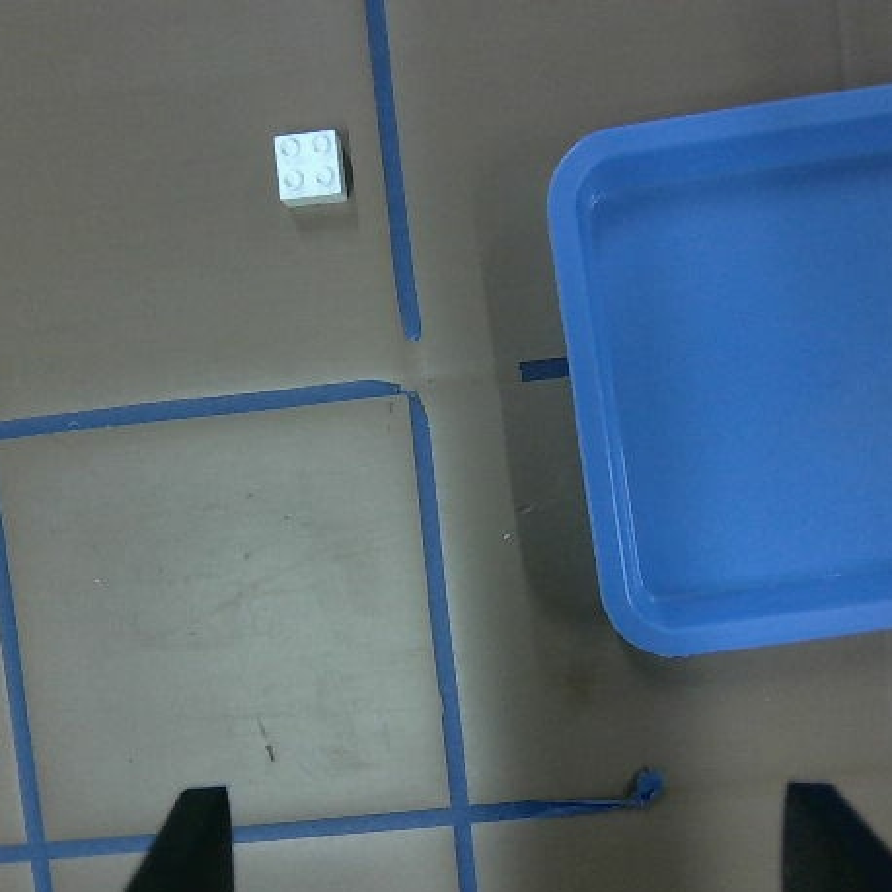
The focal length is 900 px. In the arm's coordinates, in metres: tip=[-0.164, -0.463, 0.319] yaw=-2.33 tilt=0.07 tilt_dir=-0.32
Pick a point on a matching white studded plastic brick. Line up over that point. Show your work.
Matching white studded plastic brick: pixel (308, 156)
Going straight down, the gripper lands at: (487, 544)
Offset right in the picture ≈ -0.088 m
Offset up in the picture ≈ 0.205 m
Picture right, in the arm's axes = (cos(yaw), sin(yaw)) = (cos(-2.33), sin(-2.33)) = (-0.688, -0.725)
Picture up, in the arm's axes = (-sin(yaw), cos(yaw)) = (0.725, -0.688)
Move = offset right × picture right + offset up × picture up = -0.088 × (-0.688, -0.725) + 0.205 × (0.725, -0.688) = (0.209, -0.077) m
New position = tip + move = (-0.164, -0.463) + (0.209, -0.077) = (0.045, -0.540) m
Distance to move = √(0.209² + (-0.077)²) = 0.223 m
Lined up already (within 0.02 m)? 0.223 ≥ 0.02, so no
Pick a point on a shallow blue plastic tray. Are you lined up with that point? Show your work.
Shallow blue plastic tray: pixel (811, 287)
Going straight down, the gripper lands at: (487, 544)
Offset right in the picture ≈ 0.171 m
Offset up in the picture ≈ 0.135 m
Picture right, in the arm's axes = (cos(yaw), sin(yaw)) = (cos(-2.33), sin(-2.33)) = (-0.688, -0.725)
Picture up, in the arm's axes = (-sin(yaw), cos(yaw)) = (0.725, -0.688)
Move = offset right × picture right + offset up × picture up = 0.171 × (-0.688, -0.725) + 0.135 × (0.725, -0.688) = (-0.020, -0.217) m
New position = tip + move = (-0.164, -0.463) + (-0.020, -0.217) = (-0.184, -0.680) m
Distance to move = √((-0.020)² + (-0.217)²) = 0.218 m
Lined up (within 0.02 m)? 0.218 ≥ 0.02, so no
